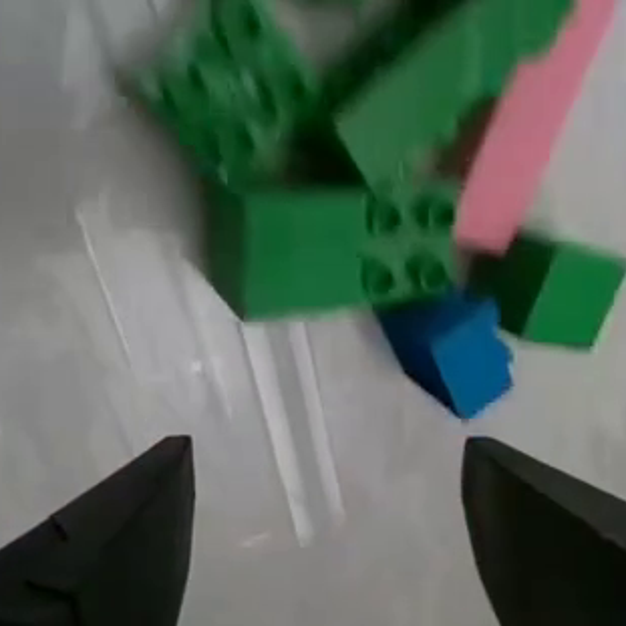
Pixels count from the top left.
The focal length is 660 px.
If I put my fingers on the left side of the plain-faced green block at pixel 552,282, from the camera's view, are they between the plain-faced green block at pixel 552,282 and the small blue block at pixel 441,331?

yes

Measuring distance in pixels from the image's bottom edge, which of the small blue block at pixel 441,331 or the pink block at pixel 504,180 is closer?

the small blue block

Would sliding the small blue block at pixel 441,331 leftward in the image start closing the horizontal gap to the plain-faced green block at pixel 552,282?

no

